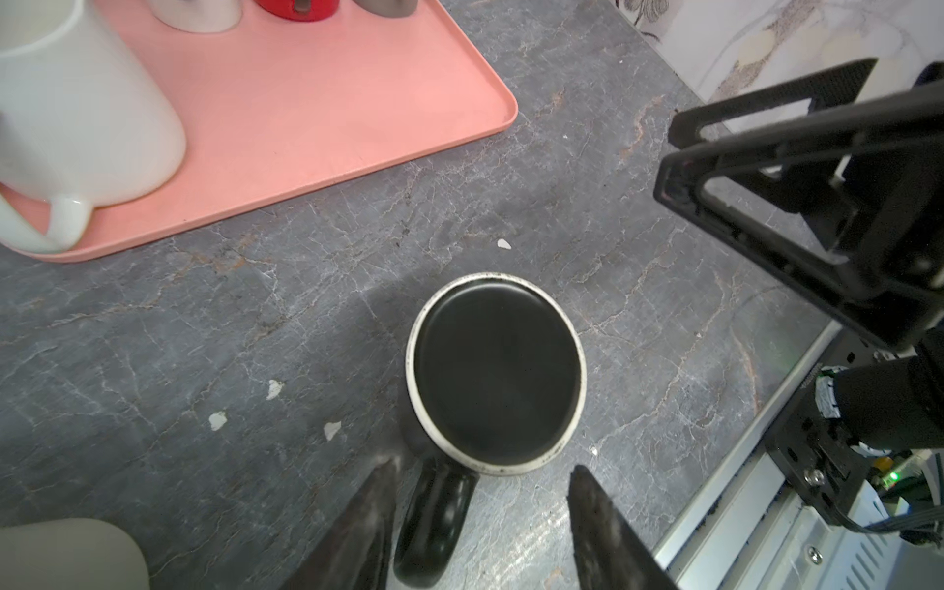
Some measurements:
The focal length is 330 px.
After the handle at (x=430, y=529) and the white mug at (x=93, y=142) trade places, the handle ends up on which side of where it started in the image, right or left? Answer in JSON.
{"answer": "left"}
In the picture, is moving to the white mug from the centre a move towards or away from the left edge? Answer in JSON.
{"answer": "towards"}
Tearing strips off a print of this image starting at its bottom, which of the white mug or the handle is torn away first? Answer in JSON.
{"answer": "the handle"}
